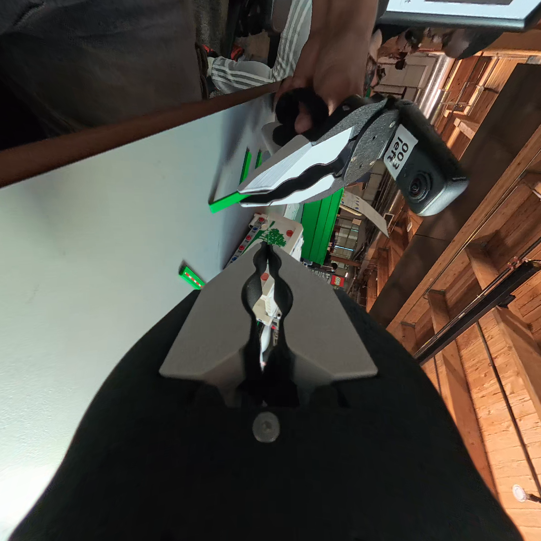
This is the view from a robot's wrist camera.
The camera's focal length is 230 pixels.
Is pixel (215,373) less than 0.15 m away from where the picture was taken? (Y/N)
Y
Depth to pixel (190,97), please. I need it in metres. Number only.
0.322
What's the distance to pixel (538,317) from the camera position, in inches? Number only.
107.0
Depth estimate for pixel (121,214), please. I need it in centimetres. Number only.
10.6
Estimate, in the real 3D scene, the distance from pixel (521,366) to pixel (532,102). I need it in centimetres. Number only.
308.7
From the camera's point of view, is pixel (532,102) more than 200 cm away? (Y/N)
Y
